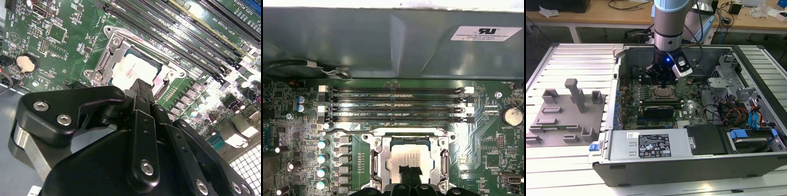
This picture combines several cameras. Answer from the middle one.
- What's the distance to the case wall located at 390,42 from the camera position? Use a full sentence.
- From the lens, the case wall located at 390,42 is about 10.6 centimetres away.
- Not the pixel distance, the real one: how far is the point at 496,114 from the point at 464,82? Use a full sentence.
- The actual distance between the point at 496,114 and the point at 464,82 is close to 5.1 centimetres.
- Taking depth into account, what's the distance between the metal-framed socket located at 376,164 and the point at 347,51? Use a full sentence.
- The metal-framed socket located at 376,164 and the point at 347,51 sit about 12.1 centimetres from each other.
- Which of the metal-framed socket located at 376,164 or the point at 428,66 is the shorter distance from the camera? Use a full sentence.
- The metal-framed socket located at 376,164 and the point at 428,66 differ in depth, and the closer of them is the point at 428,66.
